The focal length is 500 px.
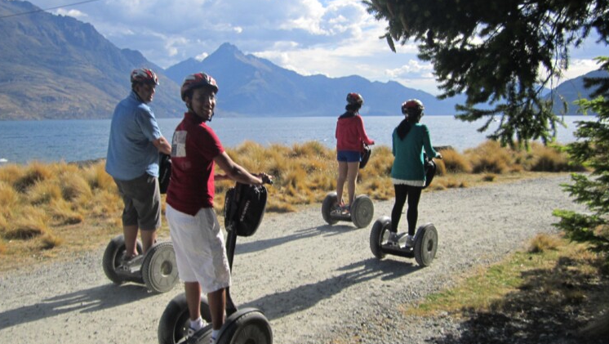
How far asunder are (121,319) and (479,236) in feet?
20.3

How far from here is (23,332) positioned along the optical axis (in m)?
4.77

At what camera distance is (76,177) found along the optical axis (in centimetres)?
1292

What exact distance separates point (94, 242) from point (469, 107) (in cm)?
657

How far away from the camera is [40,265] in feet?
23.5

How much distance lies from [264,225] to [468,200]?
18.2ft

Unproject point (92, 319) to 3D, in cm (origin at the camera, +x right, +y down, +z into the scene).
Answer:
(-220, 153, 508)

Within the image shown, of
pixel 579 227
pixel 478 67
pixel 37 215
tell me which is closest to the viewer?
pixel 478 67

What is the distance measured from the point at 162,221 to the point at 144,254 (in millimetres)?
4623

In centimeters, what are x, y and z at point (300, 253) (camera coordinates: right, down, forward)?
(-6, 127, 778)

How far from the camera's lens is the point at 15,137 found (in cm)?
7270

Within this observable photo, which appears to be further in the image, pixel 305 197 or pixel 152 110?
pixel 305 197

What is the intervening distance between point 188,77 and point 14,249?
612 cm

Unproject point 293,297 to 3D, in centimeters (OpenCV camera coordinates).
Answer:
(-13, 146, 580)

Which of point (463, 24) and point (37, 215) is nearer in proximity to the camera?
point (463, 24)

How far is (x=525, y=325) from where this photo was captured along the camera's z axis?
16.5ft

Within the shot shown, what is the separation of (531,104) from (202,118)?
3.59 meters

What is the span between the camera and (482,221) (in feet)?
32.8

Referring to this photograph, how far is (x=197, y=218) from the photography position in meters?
3.59

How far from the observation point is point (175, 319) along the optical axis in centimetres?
400

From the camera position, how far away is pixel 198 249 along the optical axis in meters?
3.60

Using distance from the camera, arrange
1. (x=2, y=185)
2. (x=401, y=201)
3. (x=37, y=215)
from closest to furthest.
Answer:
(x=401, y=201) → (x=37, y=215) → (x=2, y=185)

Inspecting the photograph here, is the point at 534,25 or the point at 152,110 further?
the point at 152,110
